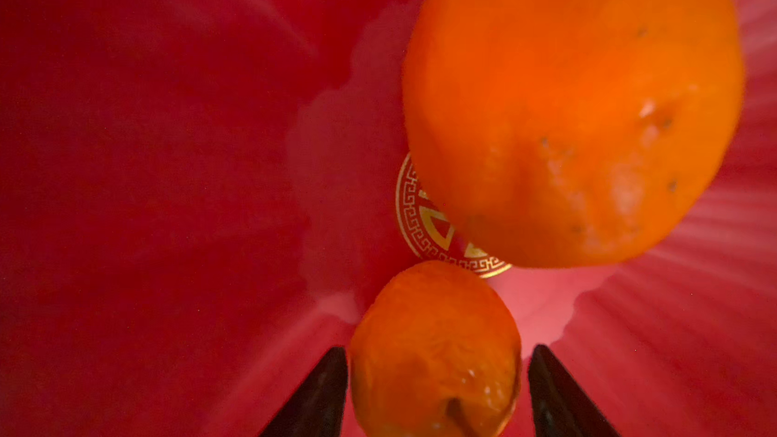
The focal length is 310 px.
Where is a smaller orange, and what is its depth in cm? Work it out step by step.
Position in the image: (433, 380)
Edges: (360, 322), (513, 410)
Span in the image = √((513 - 360)² + (410 - 322)²) = 177 px
Physical span ≈ 5.0 cm
Distance from the camera = focal length × physical span / span in the image = 310 × 5.0 / 177 = 8.8 cm
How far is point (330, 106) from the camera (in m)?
0.11
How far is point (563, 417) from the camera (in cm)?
7.2
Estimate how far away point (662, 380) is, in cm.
11.7
